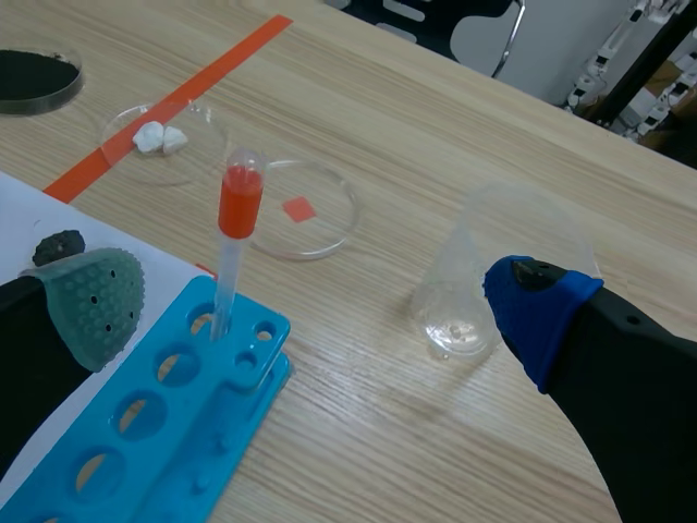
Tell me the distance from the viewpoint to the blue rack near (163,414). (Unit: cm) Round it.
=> Roughly 16 centimeters.
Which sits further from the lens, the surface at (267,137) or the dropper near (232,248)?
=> The farther one is the surface at (267,137).
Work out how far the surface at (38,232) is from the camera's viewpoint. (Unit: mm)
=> The camera is 264 millimeters from the surface at (38,232).
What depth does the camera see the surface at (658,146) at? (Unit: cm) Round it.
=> Approximately 169 centimeters.
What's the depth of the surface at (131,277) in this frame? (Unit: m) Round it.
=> Close to 0.10 meters.
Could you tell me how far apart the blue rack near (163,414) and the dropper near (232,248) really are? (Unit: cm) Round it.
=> About 7 centimeters.
